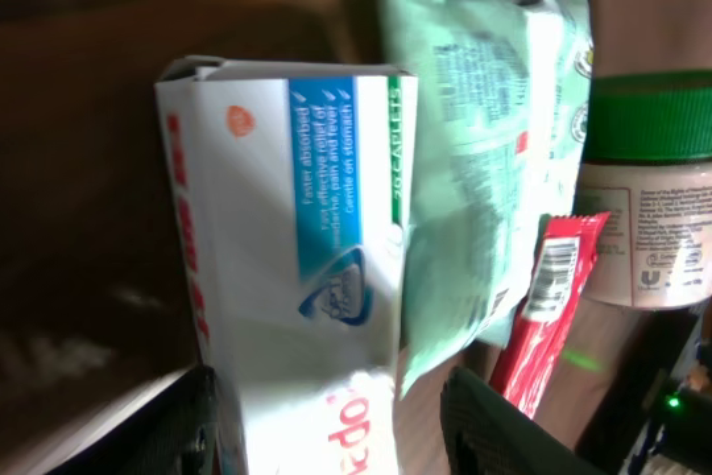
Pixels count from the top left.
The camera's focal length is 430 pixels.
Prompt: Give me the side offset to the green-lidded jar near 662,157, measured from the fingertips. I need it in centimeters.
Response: right: 11.7

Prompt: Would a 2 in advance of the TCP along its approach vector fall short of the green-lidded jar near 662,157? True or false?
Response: True

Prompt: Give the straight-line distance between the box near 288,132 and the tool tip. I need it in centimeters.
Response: 5.7

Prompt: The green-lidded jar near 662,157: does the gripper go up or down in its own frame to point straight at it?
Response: up

